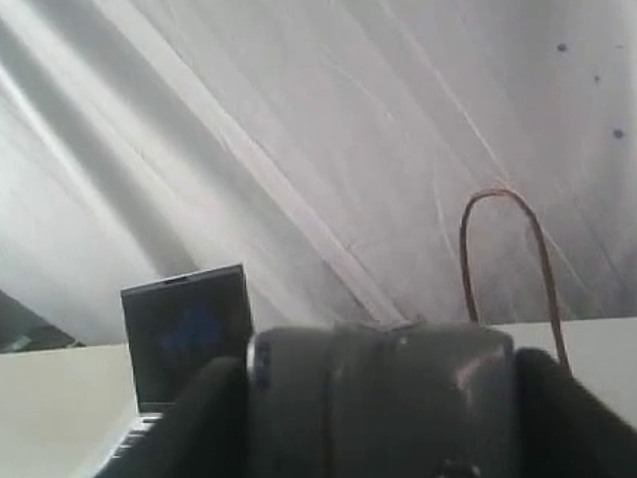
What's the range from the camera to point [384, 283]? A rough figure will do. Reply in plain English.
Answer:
Close to 108 centimeters.
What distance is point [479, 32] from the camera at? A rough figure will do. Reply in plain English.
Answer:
About 69 centimeters.
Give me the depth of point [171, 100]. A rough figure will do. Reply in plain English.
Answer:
Around 100 centimeters.
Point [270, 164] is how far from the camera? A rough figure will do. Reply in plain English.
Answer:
Point [270, 164] sits about 100 centimeters away.
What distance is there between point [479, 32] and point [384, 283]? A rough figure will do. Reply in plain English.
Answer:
Around 48 centimeters.
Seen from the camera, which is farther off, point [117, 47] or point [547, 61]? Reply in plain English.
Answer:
The farther one is point [117, 47].
